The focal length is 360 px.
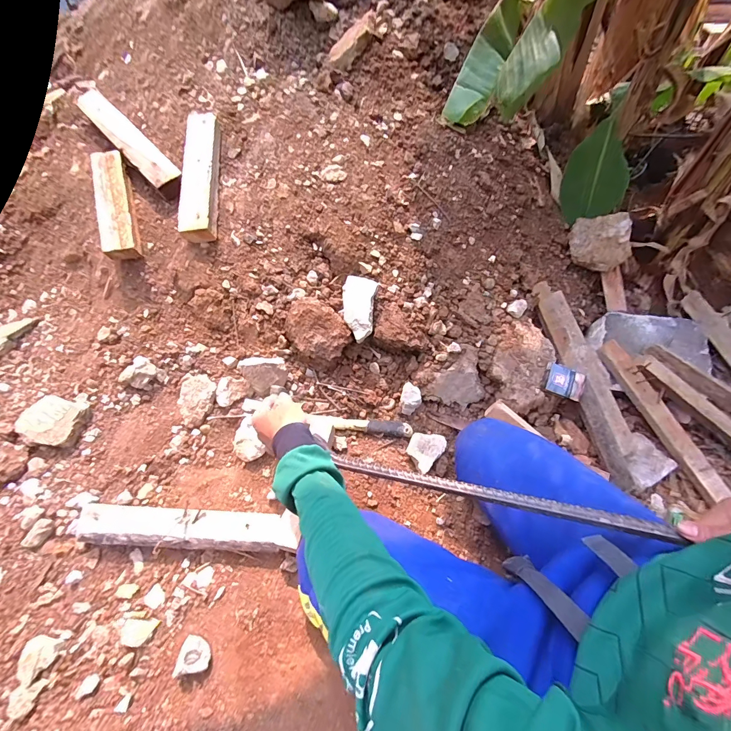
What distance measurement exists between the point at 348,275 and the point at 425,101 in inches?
18.49

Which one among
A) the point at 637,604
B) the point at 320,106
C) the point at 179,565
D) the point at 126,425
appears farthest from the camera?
the point at 320,106

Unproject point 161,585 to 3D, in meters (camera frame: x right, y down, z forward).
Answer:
(-0.308, 0.333, 0.547)

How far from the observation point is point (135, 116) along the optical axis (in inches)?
32.47

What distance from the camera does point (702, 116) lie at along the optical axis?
1.070 meters

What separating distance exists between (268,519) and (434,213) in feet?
2.200

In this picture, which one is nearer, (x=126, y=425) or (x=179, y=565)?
(x=179, y=565)

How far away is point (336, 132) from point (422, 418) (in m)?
0.656

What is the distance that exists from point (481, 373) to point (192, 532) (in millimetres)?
609

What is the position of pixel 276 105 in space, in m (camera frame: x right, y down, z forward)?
(-0.202, -0.588, 0.820)

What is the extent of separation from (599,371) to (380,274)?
55.4 cm

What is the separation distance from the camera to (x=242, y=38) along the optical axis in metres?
0.844

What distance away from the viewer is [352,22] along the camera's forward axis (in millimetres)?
857

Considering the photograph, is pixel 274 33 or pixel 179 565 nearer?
pixel 179 565

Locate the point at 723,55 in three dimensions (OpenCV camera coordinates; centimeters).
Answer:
(100.6, -87.1, 101.8)

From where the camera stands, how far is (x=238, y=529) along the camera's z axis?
56.0 centimetres

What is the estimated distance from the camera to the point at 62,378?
0.668 meters

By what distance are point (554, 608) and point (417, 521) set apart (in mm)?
327

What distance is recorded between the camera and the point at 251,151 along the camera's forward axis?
0.787 meters

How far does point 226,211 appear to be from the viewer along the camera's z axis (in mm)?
742

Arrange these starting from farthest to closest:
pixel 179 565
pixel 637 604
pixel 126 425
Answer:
pixel 126 425 > pixel 179 565 > pixel 637 604

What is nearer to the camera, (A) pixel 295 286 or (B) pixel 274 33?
(A) pixel 295 286

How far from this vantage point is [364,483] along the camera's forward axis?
0.658 meters
